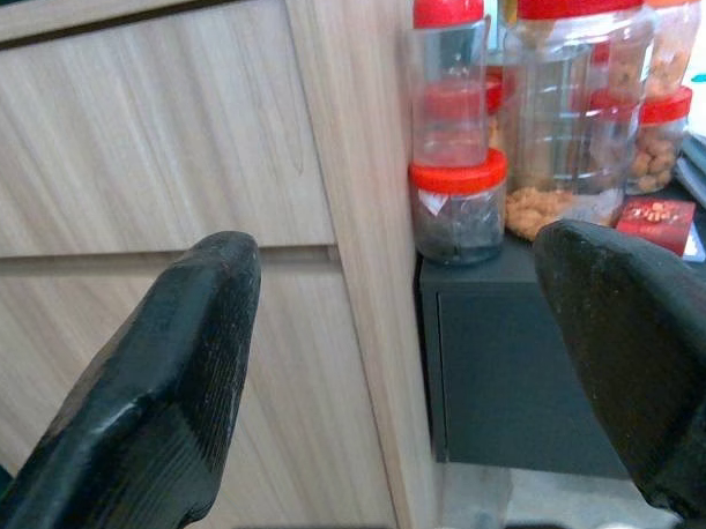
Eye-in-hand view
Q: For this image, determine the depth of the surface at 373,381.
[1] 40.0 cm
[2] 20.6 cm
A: 1
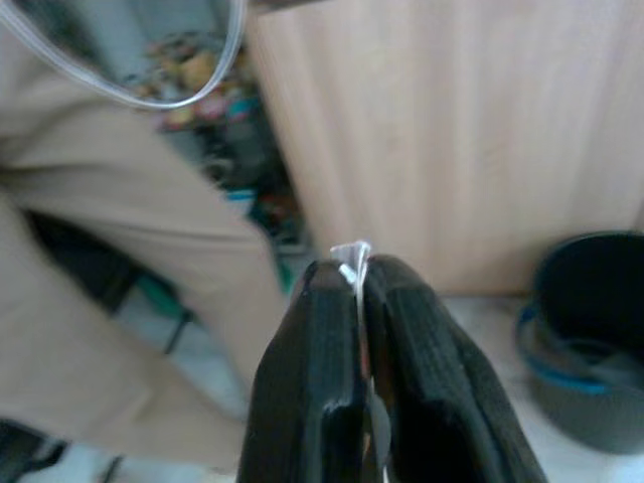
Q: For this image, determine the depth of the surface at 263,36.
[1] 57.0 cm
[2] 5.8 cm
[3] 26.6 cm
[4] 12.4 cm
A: 1
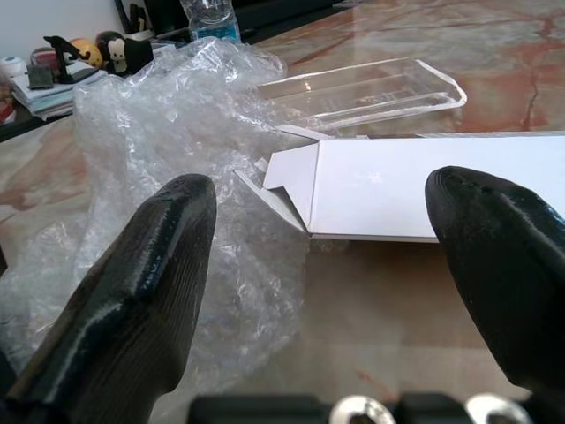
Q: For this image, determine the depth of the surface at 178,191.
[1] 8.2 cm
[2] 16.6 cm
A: 1
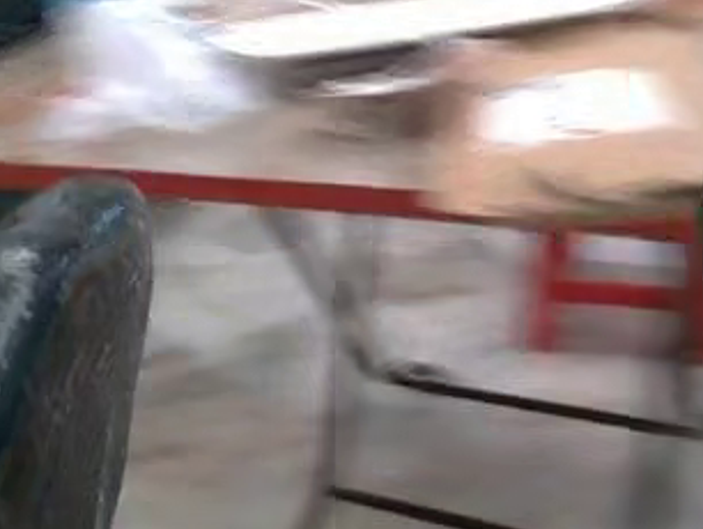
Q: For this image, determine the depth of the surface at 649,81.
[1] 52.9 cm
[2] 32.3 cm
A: 1
